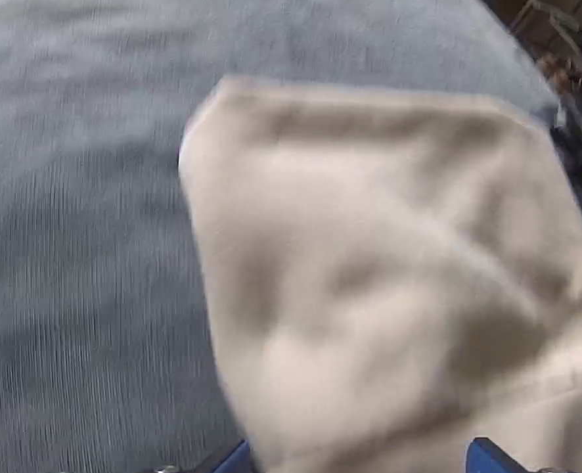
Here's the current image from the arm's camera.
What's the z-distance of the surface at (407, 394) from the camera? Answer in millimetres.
165 mm
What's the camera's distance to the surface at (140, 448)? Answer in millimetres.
194 mm
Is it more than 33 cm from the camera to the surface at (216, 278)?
No
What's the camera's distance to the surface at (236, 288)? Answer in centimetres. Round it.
20 cm
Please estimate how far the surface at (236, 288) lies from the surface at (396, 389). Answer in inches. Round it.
3 in
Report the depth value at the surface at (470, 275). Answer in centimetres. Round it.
21 cm
